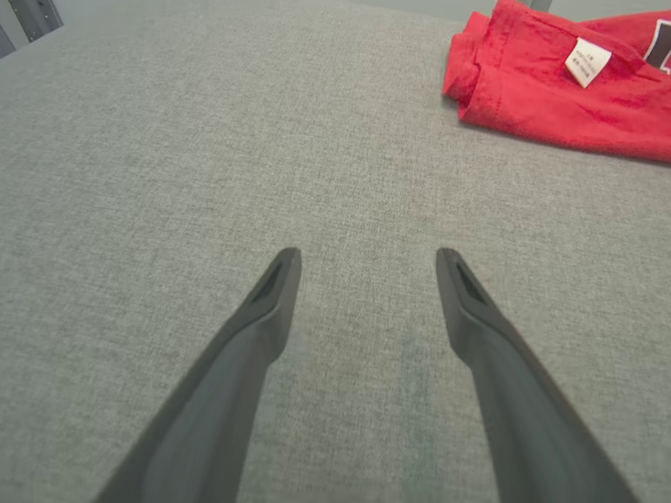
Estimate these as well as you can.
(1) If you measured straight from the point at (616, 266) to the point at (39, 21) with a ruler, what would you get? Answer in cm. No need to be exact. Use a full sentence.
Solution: The distance separating the point at (616, 266) and the point at (39, 21) is roughly 110 centimeters.
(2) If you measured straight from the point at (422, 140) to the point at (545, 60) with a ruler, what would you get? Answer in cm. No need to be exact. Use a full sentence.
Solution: The distance separating the point at (422, 140) and the point at (545, 60) is roughly 12 centimeters.
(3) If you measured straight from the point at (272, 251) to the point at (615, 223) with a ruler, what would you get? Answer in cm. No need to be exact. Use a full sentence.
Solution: The distance separating the point at (272, 251) and the point at (615, 223) is roughly 17 centimeters.
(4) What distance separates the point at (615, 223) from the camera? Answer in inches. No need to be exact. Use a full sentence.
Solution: Relative to the camera, the point at (615, 223) sits at a depth of 6 inches.
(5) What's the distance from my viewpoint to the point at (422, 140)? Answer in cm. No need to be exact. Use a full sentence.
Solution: The point at (422, 140) has a depth from the camera of 19 centimeters.
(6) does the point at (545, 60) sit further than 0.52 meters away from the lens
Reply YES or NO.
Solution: NO.
